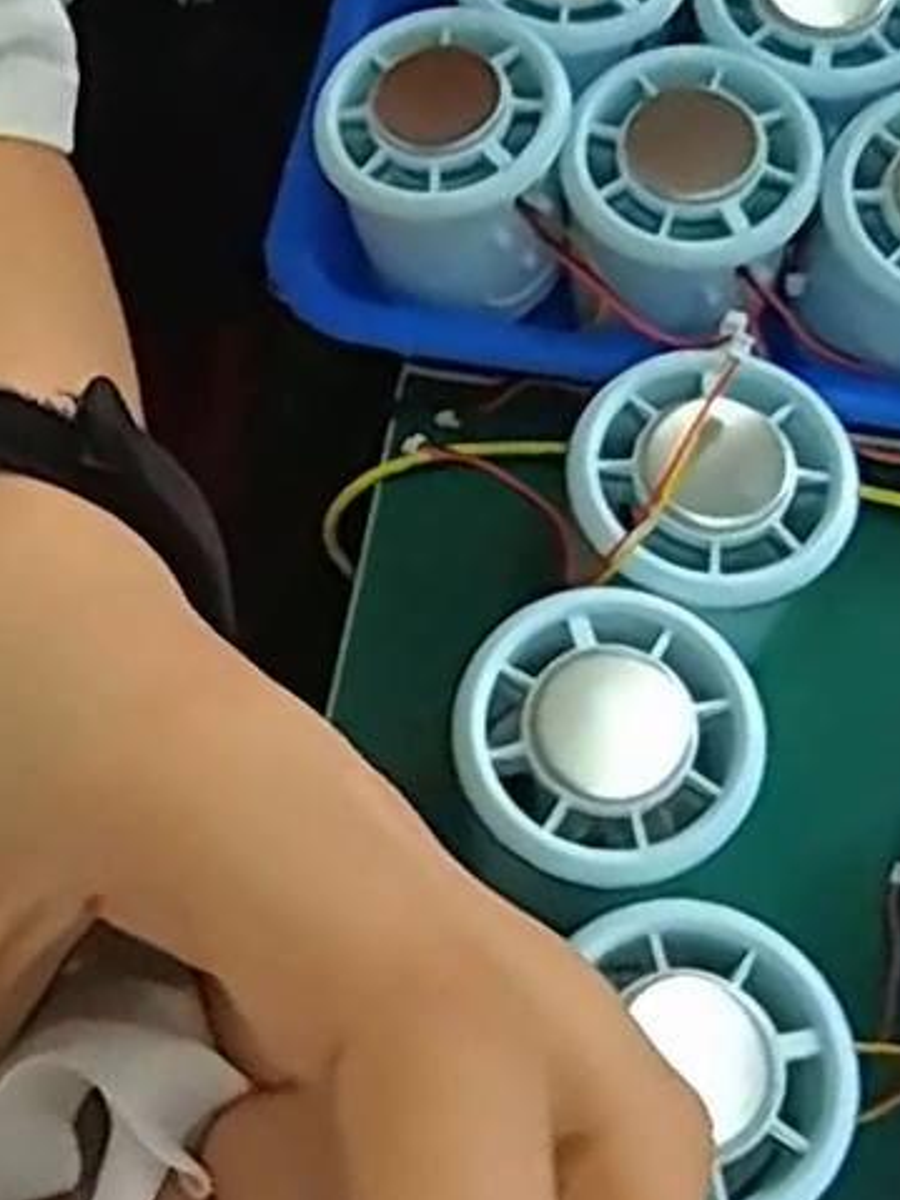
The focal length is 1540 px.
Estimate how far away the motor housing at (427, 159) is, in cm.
35.8
